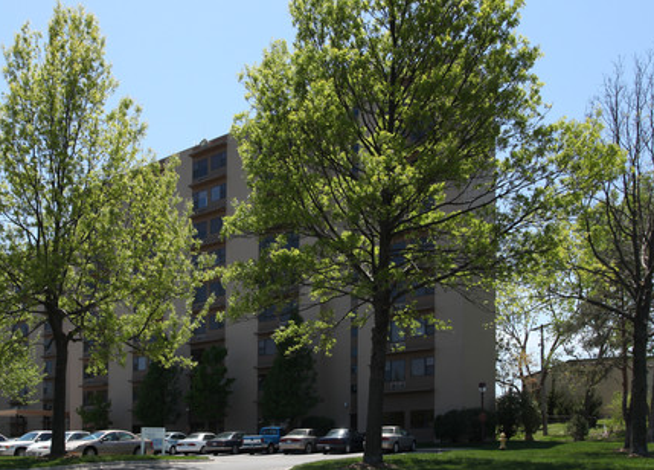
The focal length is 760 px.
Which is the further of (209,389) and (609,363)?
(209,389)

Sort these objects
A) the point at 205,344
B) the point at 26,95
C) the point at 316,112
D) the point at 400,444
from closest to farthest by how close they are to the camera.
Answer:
the point at 316,112 → the point at 26,95 → the point at 400,444 → the point at 205,344

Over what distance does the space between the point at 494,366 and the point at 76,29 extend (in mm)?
34116

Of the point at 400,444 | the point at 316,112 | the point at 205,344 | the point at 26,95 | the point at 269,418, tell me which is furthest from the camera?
the point at 205,344

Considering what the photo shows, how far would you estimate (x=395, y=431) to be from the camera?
38.6m

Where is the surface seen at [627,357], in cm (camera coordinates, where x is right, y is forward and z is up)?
(1449, 3785, -594)

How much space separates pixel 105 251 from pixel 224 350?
102 ft

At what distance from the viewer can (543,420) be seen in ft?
176

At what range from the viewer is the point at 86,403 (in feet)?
223

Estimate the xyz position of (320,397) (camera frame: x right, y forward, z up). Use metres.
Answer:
(-0.44, 52.76, -11.23)

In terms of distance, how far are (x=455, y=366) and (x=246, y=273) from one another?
100 ft

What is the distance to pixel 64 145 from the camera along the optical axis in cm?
2565

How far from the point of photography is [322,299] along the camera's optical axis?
22.7 metres

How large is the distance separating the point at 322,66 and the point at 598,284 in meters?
17.0

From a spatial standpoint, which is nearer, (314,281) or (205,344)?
(314,281)

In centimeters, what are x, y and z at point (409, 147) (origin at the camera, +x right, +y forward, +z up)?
(194, 1815, 207)

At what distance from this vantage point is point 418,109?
17.9 m

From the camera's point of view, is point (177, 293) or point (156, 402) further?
point (156, 402)

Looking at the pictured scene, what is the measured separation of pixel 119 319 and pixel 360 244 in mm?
10567

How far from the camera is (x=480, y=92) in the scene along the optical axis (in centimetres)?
1804

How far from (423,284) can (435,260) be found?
702 millimetres

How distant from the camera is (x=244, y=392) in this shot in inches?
2237

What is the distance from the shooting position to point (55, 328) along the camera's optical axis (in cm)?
2605
